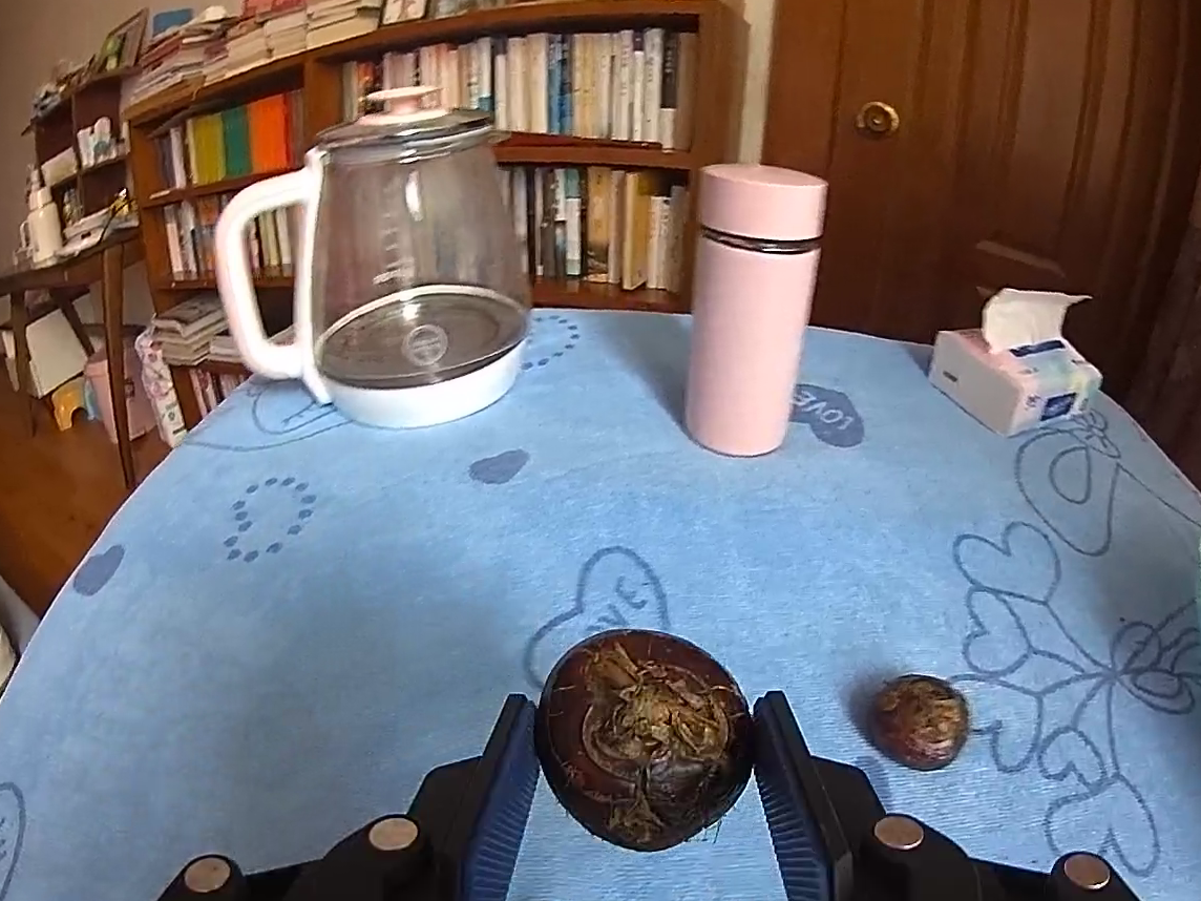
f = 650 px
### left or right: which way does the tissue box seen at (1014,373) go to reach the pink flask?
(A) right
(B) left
B

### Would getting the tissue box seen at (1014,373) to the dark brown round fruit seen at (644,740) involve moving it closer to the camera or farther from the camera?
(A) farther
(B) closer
B

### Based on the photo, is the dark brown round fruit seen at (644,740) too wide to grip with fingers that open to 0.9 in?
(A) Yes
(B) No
A

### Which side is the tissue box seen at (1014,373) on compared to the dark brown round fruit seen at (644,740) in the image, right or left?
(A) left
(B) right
B

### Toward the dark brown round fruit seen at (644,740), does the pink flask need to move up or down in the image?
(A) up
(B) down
B

